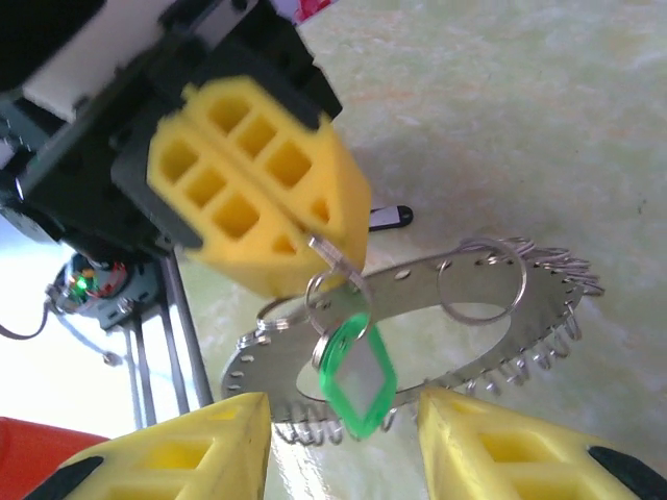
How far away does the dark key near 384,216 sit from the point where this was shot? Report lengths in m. 0.341 m
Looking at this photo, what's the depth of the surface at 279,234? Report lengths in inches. 4.0 in
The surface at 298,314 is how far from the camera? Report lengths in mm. 108 mm
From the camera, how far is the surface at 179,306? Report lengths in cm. 37.3 cm
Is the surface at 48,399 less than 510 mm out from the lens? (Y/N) Y
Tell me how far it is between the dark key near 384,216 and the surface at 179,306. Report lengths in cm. 20.3 cm
